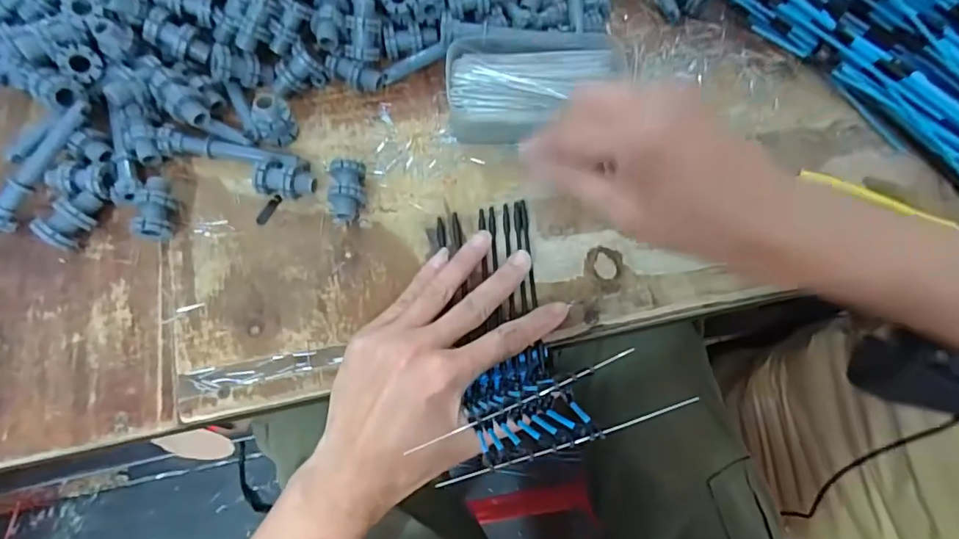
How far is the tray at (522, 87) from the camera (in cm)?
35.6
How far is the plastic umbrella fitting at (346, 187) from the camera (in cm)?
33.8
